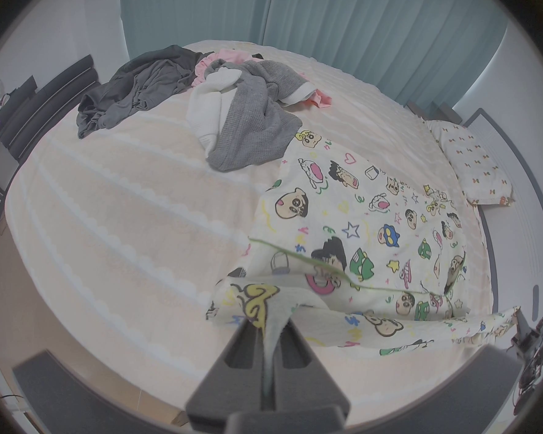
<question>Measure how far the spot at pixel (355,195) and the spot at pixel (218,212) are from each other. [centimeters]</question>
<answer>Looks like 20.9 centimeters.</answer>
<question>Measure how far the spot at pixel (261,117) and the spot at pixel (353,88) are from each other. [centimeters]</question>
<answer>Looks like 70.1 centimeters.</answer>
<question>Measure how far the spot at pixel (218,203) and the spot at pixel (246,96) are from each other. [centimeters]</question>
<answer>Looks like 18.1 centimeters.</answer>
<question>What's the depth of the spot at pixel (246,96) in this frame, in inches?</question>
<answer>The spot at pixel (246,96) sits about 8.6 inches away.</answer>
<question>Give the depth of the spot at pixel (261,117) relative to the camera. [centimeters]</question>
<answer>22.5 centimeters.</answer>
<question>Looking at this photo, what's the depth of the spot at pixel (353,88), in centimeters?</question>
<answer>About 57.8 centimeters.</answer>
